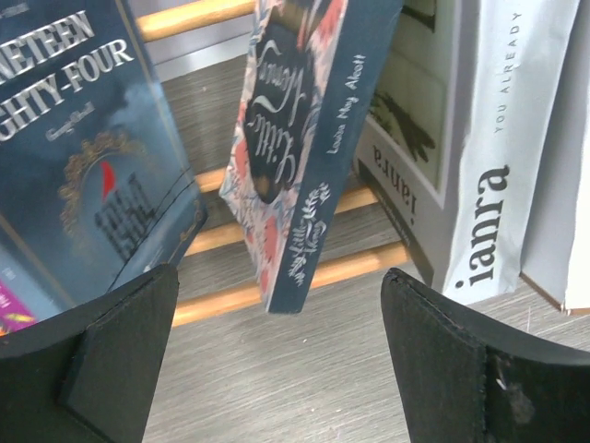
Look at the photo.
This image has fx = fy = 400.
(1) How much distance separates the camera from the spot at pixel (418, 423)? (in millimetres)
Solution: 110 mm
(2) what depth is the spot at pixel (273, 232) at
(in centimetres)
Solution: 22.0 cm
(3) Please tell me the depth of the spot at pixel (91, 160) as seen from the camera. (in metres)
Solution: 0.208 m
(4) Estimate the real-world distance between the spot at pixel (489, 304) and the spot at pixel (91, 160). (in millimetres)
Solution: 329 mm
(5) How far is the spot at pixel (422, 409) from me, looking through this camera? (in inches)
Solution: 4.2 in
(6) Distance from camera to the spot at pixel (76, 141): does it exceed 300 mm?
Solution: no
